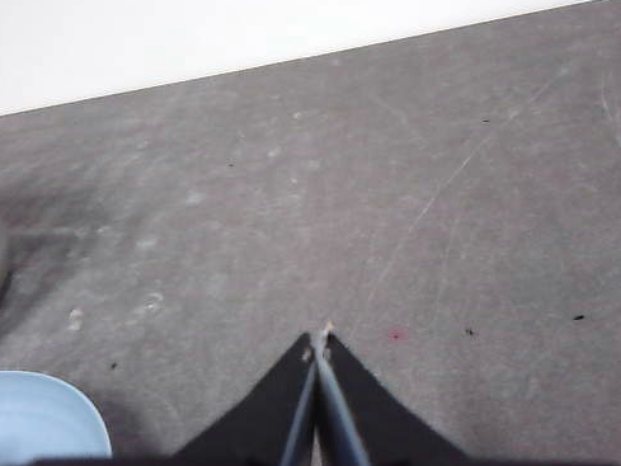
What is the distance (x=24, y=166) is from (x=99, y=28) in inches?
8.65

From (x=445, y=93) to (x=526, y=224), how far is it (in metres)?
0.23

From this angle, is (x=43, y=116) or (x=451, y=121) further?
(x=43, y=116)

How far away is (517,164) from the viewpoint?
0.41 m

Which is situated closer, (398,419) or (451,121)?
(398,419)

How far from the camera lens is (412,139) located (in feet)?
1.57

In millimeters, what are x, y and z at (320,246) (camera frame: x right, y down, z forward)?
(7, 9, 375)

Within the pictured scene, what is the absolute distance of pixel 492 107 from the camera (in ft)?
1.62

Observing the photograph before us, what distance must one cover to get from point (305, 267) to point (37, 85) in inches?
23.04

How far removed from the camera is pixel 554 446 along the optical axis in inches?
8.93

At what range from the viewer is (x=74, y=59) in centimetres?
74.7

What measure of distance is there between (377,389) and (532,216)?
0.931 ft

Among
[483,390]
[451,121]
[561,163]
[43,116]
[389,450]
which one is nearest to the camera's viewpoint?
[389,450]

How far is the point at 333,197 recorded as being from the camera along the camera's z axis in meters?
0.42

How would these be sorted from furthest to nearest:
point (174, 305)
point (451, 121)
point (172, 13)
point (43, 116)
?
point (43, 116)
point (172, 13)
point (451, 121)
point (174, 305)

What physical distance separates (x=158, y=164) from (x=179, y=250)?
0.16 m

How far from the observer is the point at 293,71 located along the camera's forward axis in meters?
0.69

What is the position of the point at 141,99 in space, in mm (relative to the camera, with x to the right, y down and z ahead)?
(-213, -168, 727)

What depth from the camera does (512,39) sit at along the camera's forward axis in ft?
2.04

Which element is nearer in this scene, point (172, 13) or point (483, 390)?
point (483, 390)

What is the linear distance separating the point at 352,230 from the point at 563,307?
0.471ft

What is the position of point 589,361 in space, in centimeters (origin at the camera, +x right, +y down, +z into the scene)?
(12.5, 5.8, 25.6)

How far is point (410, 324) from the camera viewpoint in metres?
0.30
